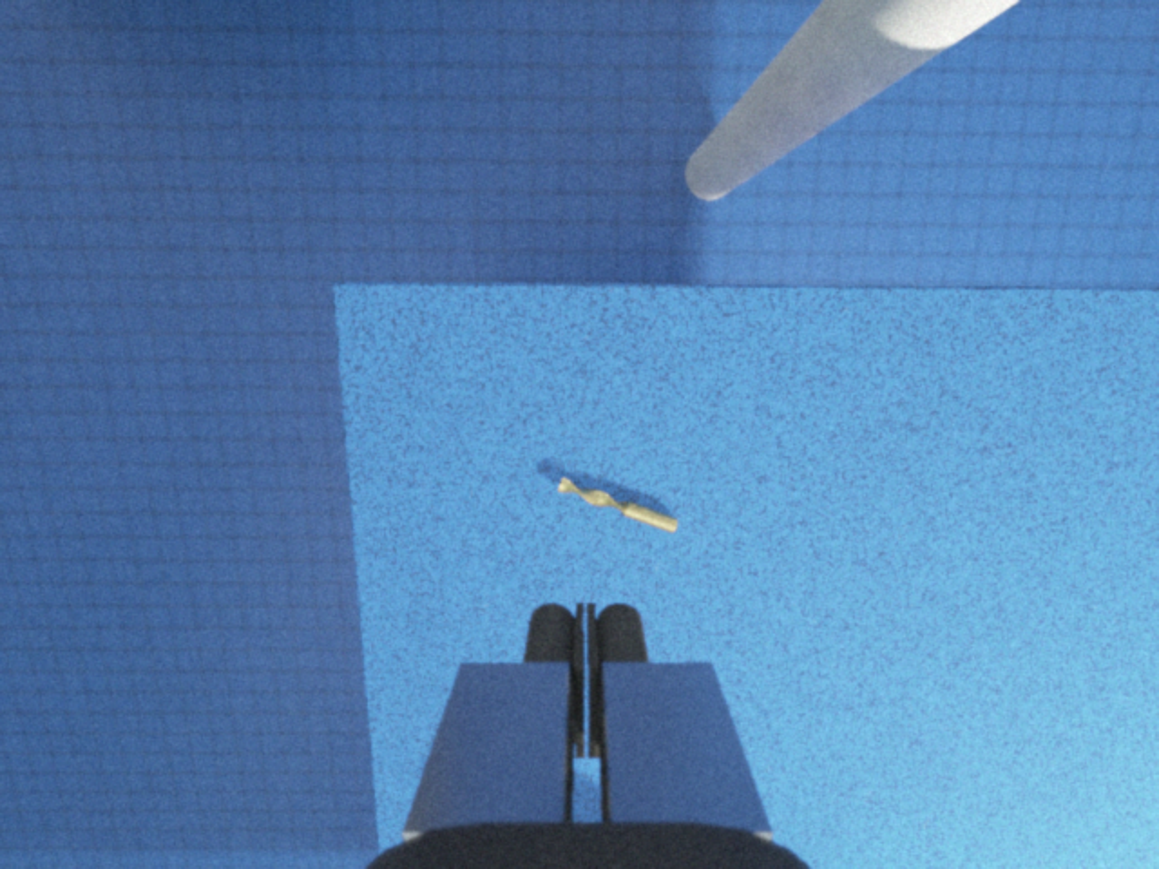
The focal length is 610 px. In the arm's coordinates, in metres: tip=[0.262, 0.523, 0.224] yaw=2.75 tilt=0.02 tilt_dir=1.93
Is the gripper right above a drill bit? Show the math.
Drill bit: pixel (625, 507)
Spot straight below the gripper: (578, 433)
Offset right in the image ≈ 0.029 m
Offset up in the image ≈ -0.047 m
Image right, in the arm's axes = (cos(yaw), sin(yaw)) = (cos(2.75), sin(2.75)) = (-0.924, 0.382)
Image up, in the arm's axes = (-sin(yaw), cos(yaw)) = (-0.382, -0.924)
Move = offset right × image right + offset up × image up = 0.029 × (-0.924, 0.382) + (-0.047) × (-0.382, -0.924) = (-0.009, 0.055) m
New position = tip + move = (0.262, 0.523) + (-0.009, 0.055) = (0.253, 0.578) m
Distance to move = √((-0.009)² + 0.055²) = 0.056 m
Lined up (within 0.02 m)? 0.056 ≥ 0.02, so no
